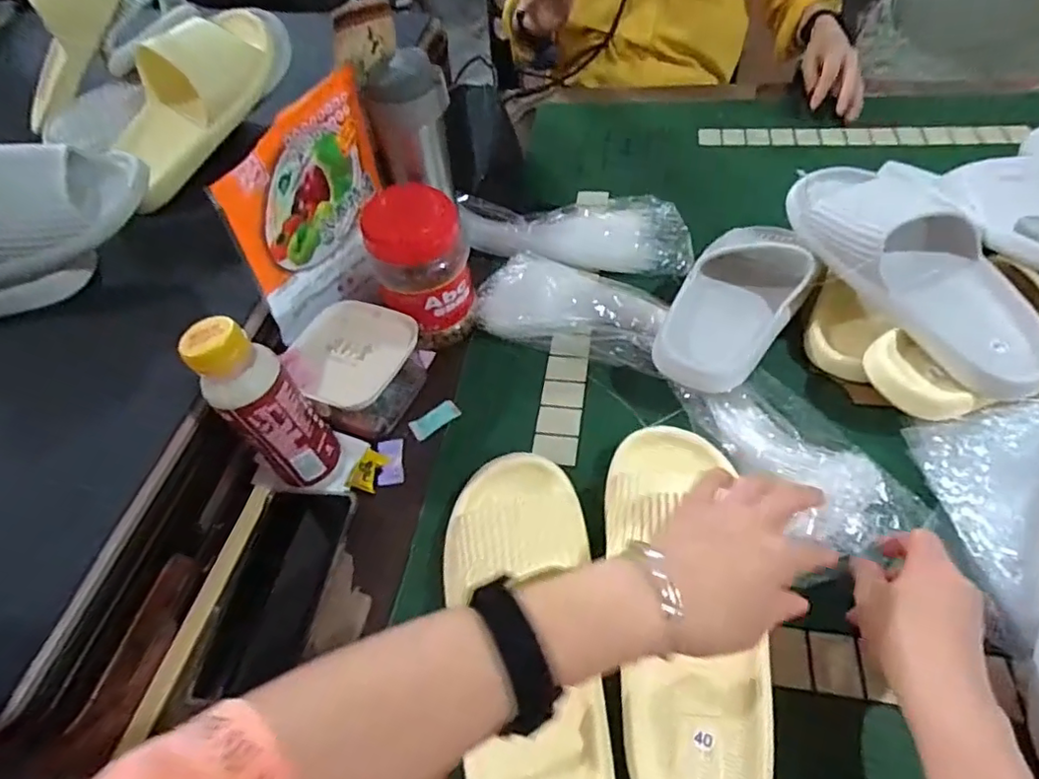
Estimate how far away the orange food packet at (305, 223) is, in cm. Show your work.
Endpoints: (277, 114), (373, 300)
Physical size: about 18.7 cm
Size in the image = sqrt((373 - 277)^2 + (300 - 114)^2) = 209 px
Focal length: about 590 px
Depth = focal length * physical size / size in the image = 590 * 18.7 / 209 = 52.8 cm
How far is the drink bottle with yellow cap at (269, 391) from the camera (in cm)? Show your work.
Endpoints: (191, 325), (332, 472)
Physical size: about 15.7 cm
Size in the image = sqrt((332 - 191)^2 + (472 - 325)^2) = 204 px
Depth = focal length * physical size / size in the image = 590 * 15.7 / 204 = 45.4 cm
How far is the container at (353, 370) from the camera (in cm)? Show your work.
Endpoints: (314, 318), (409, 406)
Physical size: about 12.2 cm
Size in the image = sqrt((409 - 314)^2 + (406 - 318)^2) = 129 px
Depth = focal length * physical size / size in the image = 590 * 12.2 / 129 = 55.8 cm
